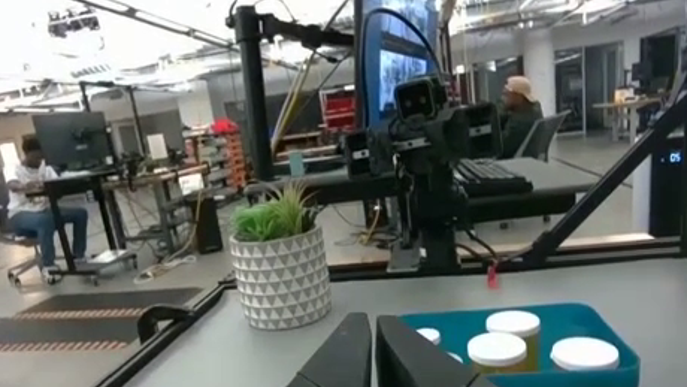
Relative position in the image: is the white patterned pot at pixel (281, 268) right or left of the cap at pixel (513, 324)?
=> left
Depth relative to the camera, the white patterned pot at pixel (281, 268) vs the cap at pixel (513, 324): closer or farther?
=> farther
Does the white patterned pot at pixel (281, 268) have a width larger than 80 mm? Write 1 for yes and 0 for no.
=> 1
